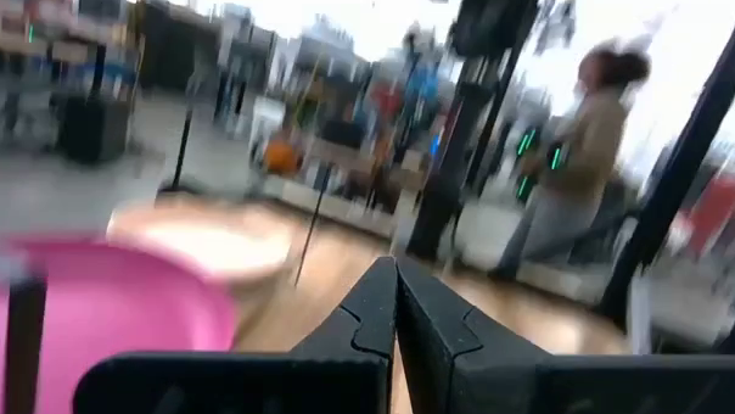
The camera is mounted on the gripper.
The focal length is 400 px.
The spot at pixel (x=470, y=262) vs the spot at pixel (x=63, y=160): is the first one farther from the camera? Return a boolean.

false

